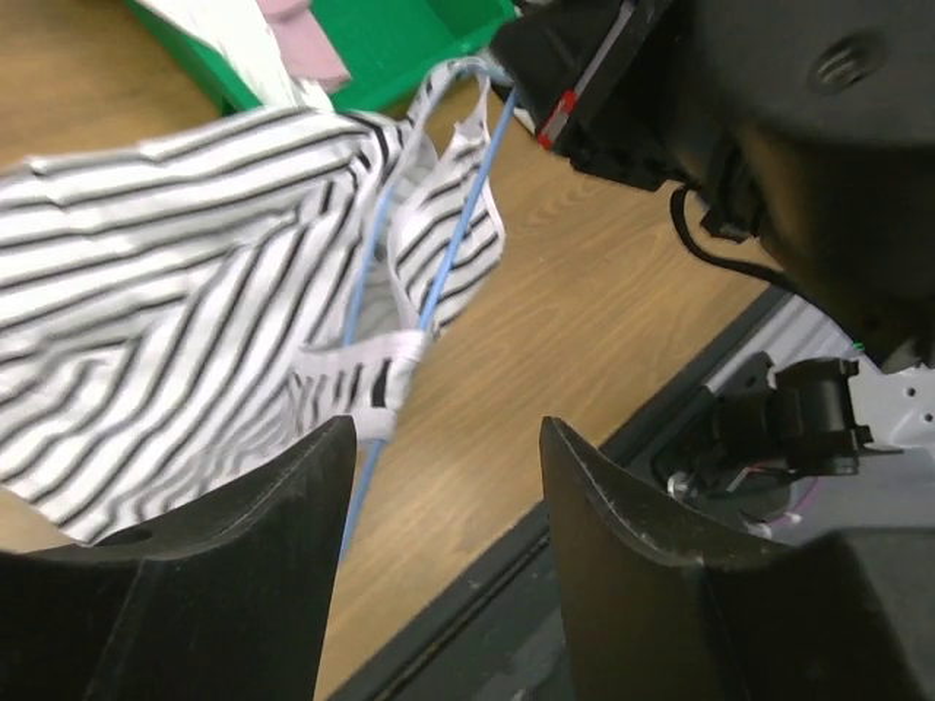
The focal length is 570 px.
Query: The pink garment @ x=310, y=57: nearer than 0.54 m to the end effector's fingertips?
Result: Yes.
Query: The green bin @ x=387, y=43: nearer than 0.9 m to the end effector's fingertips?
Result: Yes.
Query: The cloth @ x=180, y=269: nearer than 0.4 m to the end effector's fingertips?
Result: Yes.
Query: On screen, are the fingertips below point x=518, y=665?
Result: No.
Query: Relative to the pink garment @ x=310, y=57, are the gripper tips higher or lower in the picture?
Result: Lower.
